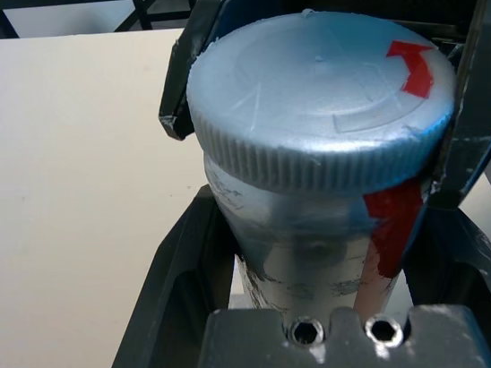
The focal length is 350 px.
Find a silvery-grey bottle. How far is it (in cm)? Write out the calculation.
Position in the image: (321, 110)
Edges: (194, 124), (422, 199)
Span in pixels = √((422 - 194)² + (199 - 124)²) = 240 px
Physical span ≈ 5.2 cm
Depth = focal length · physical span / span in pixels = 350 · 5.2 / 240 = 7.6 cm
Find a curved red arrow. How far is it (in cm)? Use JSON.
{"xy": [418, 83], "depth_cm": 7.5}
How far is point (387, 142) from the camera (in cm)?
6.4
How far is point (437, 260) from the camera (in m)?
0.09
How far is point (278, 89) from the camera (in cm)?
7.5
